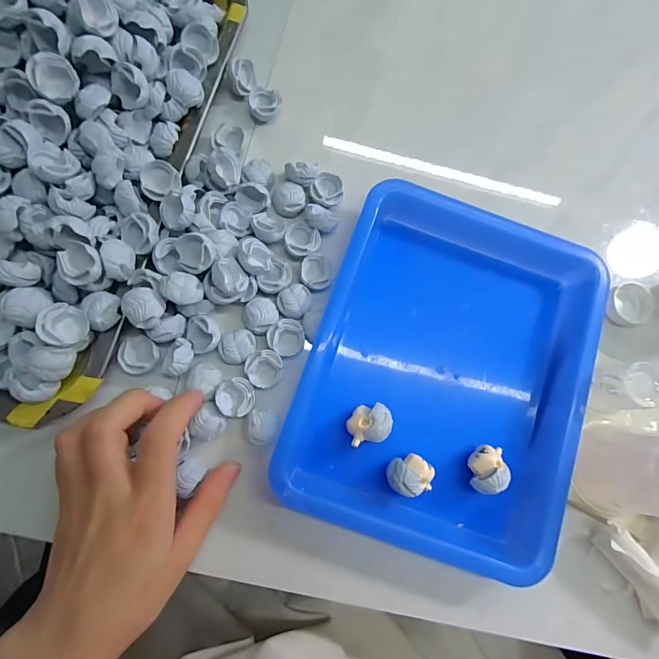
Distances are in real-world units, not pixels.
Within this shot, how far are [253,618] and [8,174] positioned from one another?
1.113ft

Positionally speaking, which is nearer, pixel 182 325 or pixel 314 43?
pixel 182 325

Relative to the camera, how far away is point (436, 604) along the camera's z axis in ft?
0.784

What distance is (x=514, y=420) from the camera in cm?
24.8

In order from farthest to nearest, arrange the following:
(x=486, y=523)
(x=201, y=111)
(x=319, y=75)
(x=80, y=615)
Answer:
(x=319, y=75) → (x=201, y=111) → (x=486, y=523) → (x=80, y=615)

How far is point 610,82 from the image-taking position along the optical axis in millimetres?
321

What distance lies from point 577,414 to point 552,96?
259 mm

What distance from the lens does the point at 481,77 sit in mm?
306

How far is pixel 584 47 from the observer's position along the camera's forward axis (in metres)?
0.325

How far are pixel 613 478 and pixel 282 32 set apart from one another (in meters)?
0.399

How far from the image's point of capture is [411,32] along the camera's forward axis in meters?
0.313

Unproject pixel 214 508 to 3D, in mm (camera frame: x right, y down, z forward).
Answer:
(-68, 105, 220)

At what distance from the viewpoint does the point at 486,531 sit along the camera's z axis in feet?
0.772

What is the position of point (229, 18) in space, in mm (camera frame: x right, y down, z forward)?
(-75, -234, 282)

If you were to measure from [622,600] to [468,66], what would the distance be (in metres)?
0.403

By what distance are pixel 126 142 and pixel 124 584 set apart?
0.251 meters

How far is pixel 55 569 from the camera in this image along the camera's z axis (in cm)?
18.8

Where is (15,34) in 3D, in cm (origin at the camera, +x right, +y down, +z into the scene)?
(-18.4, -17.3, 22.1)

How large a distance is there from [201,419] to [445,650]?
269 millimetres

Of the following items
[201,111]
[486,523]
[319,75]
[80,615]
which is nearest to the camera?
[80,615]

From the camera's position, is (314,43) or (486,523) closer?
(486,523)

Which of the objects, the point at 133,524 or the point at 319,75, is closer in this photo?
the point at 133,524

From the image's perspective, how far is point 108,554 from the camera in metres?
0.183
